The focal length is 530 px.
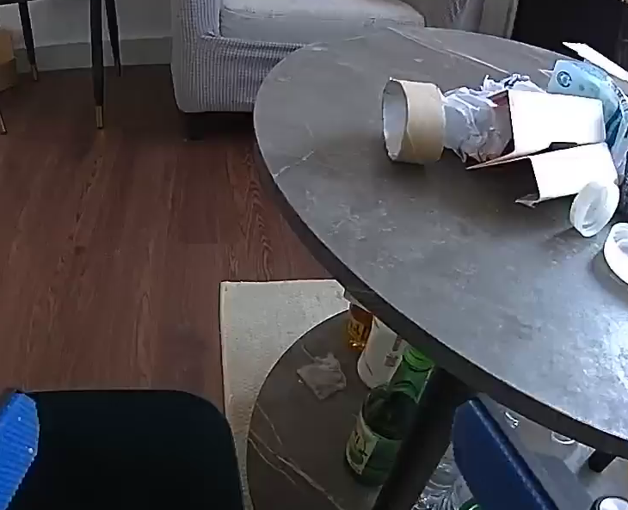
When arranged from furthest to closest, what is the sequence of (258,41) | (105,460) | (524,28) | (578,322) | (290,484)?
(524,28), (258,41), (290,484), (105,460), (578,322)

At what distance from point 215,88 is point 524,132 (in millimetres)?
1021

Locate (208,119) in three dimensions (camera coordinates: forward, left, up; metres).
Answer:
(1.396, 0.283, 0.373)

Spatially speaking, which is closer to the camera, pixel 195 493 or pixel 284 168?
pixel 284 168

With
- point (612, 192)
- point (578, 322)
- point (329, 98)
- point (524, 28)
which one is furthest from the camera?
point (524, 28)

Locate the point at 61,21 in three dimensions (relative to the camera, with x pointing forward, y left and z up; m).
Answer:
(1.523, 0.836, 0.801)

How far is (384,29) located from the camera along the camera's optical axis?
48.0 cm

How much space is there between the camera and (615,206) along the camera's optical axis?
0.250m

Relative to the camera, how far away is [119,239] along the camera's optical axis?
993 millimetres

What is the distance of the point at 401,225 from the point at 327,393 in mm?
423

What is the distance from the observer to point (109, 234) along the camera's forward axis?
1000 millimetres

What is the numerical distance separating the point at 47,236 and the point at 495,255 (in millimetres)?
973

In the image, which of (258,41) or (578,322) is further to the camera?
(258,41)

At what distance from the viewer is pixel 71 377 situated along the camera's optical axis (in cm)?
74.0

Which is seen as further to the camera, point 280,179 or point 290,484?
point 290,484

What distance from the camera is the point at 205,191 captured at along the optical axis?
1.147m

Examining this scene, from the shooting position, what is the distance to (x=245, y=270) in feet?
3.165

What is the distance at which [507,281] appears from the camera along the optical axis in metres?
0.218

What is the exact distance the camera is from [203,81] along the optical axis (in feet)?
3.750

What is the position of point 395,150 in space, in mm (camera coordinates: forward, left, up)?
(287, -46, 57)

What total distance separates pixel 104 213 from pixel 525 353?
1015 millimetres

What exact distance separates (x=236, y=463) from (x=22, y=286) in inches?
26.90

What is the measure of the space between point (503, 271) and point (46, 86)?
67.62 inches
